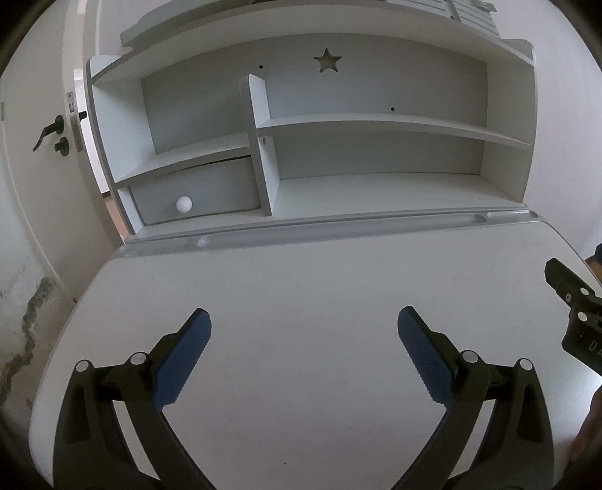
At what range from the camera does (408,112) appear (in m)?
0.361

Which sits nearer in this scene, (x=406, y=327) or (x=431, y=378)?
(x=431, y=378)

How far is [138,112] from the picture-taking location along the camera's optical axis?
32.0cm

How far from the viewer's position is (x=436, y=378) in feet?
0.204

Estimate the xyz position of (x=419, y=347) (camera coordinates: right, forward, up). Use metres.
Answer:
(0.047, 0.077, -0.040)

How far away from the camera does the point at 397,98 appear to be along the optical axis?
345 mm

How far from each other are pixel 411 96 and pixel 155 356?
503mm

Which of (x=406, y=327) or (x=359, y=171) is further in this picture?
(x=359, y=171)

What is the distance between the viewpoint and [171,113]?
35.4cm

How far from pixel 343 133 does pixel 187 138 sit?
308mm

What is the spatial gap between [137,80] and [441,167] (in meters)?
0.675

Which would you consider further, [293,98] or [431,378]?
[293,98]

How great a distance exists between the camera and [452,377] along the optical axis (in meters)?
0.054

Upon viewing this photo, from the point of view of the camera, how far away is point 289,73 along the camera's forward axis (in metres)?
0.326

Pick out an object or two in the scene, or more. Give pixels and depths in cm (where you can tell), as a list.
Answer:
- round knob (183, 204)
- door (52, 132)
- star cutout (326, 60): 31.0 cm
- white hutch (376, 124)

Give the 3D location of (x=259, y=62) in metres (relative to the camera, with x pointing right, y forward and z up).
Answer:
(-0.075, 0.310, 0.328)

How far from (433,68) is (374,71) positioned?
13.2 centimetres

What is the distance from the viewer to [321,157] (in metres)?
0.421
